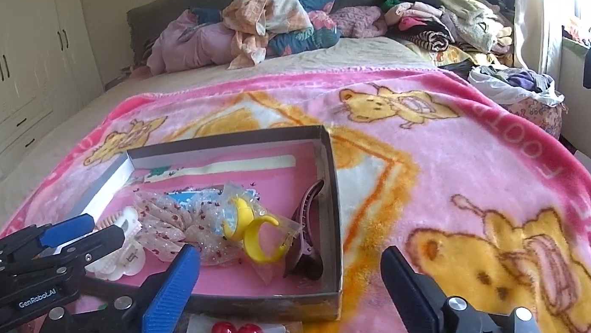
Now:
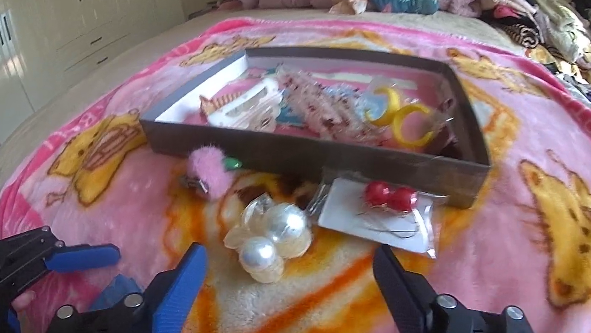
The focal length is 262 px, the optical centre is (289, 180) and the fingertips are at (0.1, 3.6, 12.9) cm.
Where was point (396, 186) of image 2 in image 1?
[239, 325]
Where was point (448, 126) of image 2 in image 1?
[301, 236]
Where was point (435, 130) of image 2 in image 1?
[287, 244]
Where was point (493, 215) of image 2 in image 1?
[366, 323]
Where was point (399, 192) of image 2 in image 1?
[242, 331]
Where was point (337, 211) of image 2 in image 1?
out of view
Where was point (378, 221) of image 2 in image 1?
out of view
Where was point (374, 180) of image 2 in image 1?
[220, 320]
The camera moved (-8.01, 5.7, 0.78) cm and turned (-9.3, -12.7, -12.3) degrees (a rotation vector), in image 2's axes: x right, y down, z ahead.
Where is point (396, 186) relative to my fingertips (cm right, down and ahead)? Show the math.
Same point in image 1: (239, 325)
Lens distortion: too large to triangulate
Depth ~ 15.9 cm
Right of the camera ~ 6.9 cm
Down from the camera ~ 0.4 cm
Offset = (right, down, depth) - fingertips = (6.9, 0.4, 15.9) - (0.1, 3.6, 12.9) = (6.8, -3.2, 3.0) cm
Would closing now pinch that exact spot? no
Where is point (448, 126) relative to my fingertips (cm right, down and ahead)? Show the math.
Same point in image 1: (301, 236)
Lens distortion: too large to triangulate
Depth ~ 17.2 cm
Right of the camera ~ 12.3 cm
Down from the camera ~ -4.1 cm
Offset = (right, down, depth) - fingertips = (12.3, -4.1, 17.2) - (0.1, 3.6, 12.9) = (12.2, -7.7, 4.3) cm
Would closing now pinch that exact spot? no
